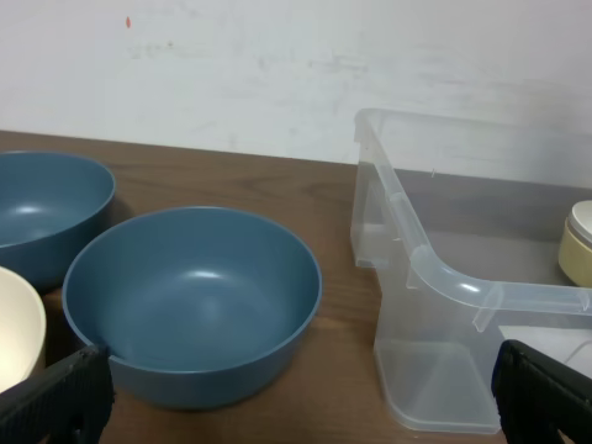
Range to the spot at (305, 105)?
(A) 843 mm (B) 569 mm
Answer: (B)
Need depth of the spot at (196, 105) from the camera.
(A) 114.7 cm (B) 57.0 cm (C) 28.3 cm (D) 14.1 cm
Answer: (B)
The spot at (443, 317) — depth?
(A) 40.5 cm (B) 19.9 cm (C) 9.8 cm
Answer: (B)
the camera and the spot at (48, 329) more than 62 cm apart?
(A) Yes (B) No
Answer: (B)
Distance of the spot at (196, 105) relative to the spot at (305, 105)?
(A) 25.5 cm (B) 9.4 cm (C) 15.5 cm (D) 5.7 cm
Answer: (C)
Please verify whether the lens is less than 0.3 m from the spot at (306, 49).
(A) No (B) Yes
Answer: (A)
